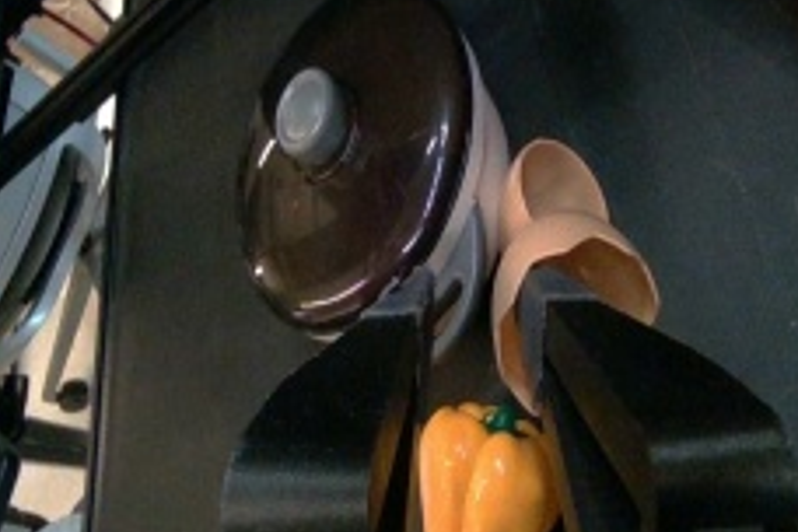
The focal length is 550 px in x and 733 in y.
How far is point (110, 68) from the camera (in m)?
0.447
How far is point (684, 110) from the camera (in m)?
0.226
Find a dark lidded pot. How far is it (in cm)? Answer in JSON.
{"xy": [351, 190], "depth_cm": 20.1}
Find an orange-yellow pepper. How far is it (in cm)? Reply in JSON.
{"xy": [488, 512], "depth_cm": 17.8}
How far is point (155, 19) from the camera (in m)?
0.436
